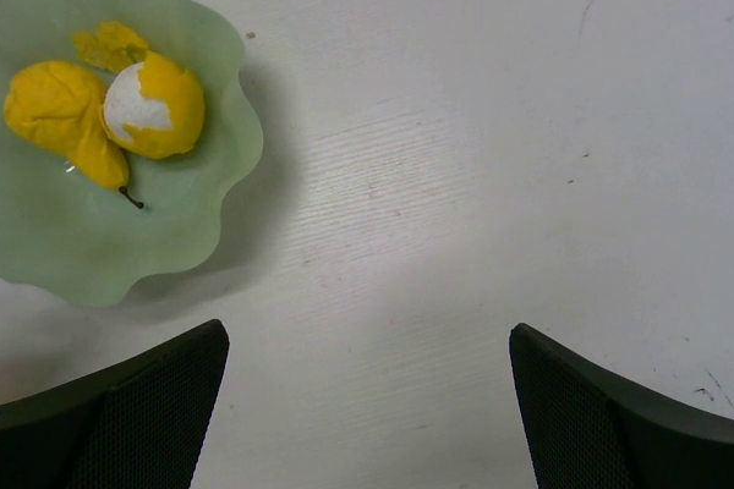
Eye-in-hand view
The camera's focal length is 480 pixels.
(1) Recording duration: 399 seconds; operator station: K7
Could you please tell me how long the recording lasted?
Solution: 399 seconds
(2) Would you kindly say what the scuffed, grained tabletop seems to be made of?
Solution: Painted wood
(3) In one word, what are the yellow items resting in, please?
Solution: Bowl
(4) State whether the pear at (55, 109) appears left or right of the gripper.
Solution: left
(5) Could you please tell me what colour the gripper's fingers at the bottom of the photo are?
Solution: The gripper's fingers are black.
